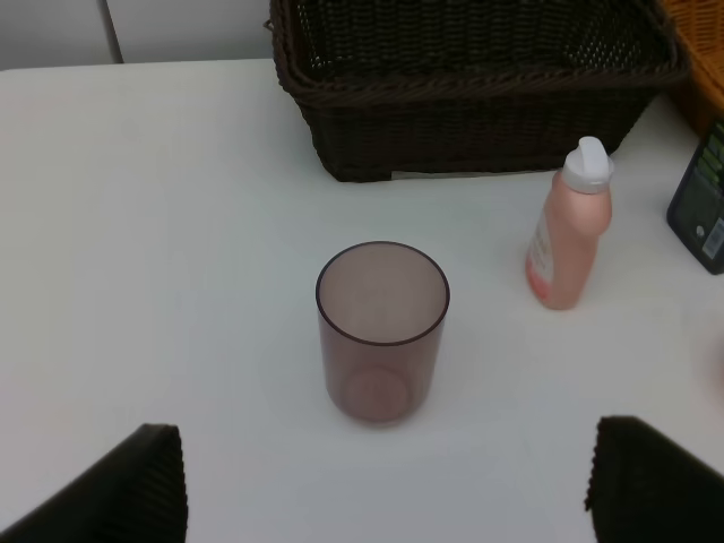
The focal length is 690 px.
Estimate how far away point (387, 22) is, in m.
0.622
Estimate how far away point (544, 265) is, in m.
0.457
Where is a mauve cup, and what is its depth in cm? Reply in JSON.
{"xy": [382, 293], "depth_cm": 40.0}
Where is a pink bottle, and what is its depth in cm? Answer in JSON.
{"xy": [577, 212], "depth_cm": 41.3}
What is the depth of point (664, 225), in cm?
52.8
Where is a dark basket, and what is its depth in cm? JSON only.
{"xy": [403, 85], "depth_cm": 46.8}
